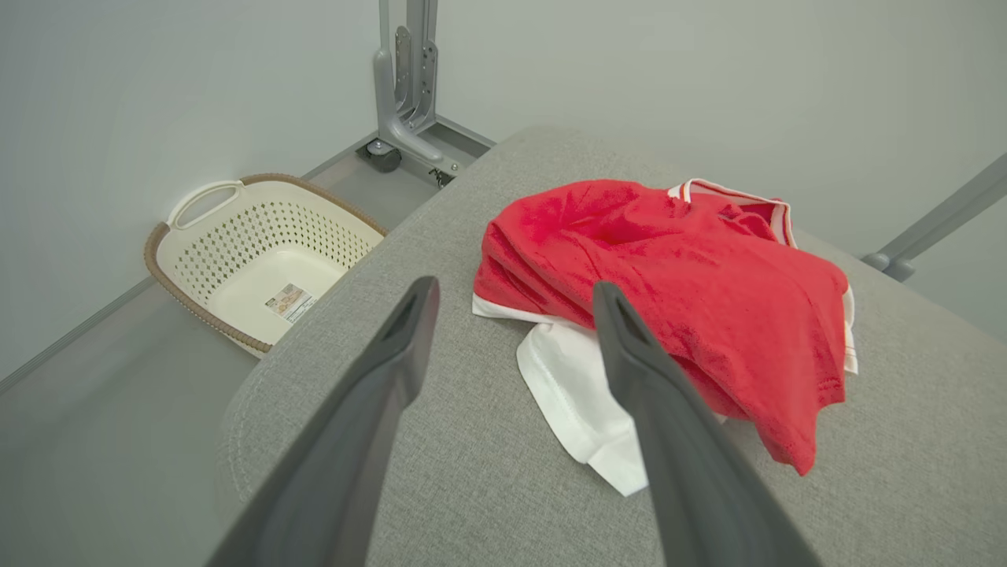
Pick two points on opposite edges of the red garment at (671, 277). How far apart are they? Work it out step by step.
Actual size ≈ 21.5 cm
Endpoints: (527, 197), (843, 372)
Size in pixels = √((843 − 527)² + (372 − 197)²) = 361 px
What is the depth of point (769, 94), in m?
0.58
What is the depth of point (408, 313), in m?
0.09
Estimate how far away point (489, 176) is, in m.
0.35
